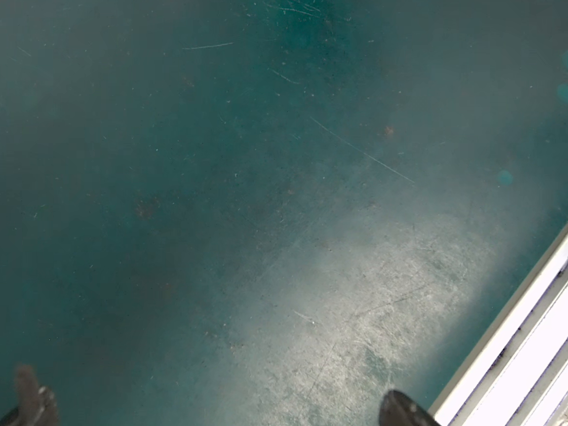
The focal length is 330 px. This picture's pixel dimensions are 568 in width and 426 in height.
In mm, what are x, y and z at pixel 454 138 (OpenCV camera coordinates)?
(133, -55, 299)

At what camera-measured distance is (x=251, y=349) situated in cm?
24.9

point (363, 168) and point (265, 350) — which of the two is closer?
point (265, 350)

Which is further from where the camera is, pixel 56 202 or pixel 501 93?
pixel 501 93

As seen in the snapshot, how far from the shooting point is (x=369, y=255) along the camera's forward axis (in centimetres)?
27.4

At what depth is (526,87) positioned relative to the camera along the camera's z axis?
1.031 feet

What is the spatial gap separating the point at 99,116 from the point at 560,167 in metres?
0.375

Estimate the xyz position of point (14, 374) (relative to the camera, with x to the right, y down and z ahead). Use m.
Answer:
(-0.213, 0.121, 0.221)

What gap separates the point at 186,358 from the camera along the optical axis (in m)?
0.241

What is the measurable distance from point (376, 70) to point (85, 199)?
0.868 ft

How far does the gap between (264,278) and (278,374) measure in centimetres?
6.8

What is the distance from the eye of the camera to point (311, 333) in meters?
0.257

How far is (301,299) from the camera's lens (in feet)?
0.853

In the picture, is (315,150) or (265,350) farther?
(315,150)

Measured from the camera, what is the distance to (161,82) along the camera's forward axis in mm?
272

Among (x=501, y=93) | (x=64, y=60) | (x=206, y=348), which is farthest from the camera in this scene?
(x=501, y=93)

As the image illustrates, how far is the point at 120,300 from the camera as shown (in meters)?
0.240

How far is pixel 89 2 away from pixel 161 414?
338mm

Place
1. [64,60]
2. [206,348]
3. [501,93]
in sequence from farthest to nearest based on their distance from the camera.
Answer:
[501,93], [64,60], [206,348]

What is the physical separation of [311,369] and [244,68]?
23.5 cm

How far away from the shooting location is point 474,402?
26.8cm

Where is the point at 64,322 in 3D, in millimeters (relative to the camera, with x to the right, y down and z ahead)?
(-175, 83, 231)

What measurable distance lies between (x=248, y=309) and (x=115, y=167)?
0.507 feet
